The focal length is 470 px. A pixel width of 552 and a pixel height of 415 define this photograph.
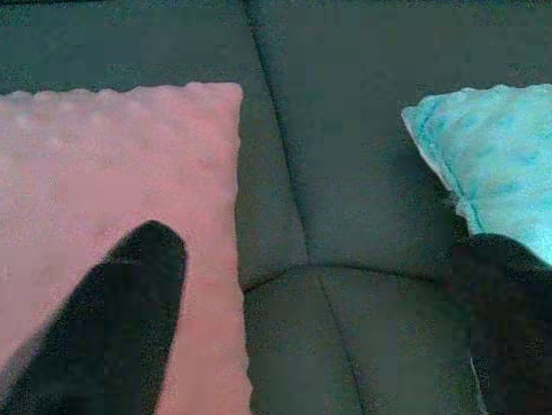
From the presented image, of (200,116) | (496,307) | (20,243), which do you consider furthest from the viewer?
(200,116)

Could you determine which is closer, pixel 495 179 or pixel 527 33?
pixel 495 179

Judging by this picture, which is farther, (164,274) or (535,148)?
(535,148)

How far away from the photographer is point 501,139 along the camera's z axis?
0.811 feet

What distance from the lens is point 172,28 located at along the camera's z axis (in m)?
0.38

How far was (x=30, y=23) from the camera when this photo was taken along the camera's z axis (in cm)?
35.9

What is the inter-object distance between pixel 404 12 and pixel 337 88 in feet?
0.45

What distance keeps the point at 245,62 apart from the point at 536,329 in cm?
33.9

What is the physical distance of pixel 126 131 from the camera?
209 mm

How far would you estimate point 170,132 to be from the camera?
0.22m

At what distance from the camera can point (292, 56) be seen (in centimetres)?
38.1

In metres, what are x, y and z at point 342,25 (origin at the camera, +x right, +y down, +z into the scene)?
(0.059, -0.158, 0.407)

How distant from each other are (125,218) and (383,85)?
0.25 meters

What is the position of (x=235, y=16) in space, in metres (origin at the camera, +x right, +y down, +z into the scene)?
(-0.035, -0.167, 0.411)

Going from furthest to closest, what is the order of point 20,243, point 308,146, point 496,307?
point 308,146, point 20,243, point 496,307

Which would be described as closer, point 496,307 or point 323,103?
point 496,307

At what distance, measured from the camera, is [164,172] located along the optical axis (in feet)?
0.66

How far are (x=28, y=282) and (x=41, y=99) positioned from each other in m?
0.10

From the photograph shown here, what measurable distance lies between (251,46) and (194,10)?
0.200 feet

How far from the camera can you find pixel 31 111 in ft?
0.68

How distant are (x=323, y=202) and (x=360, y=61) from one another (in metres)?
0.15

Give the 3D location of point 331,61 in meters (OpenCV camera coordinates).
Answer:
(0.045, -0.118, 0.376)

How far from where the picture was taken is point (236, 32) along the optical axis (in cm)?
39.6
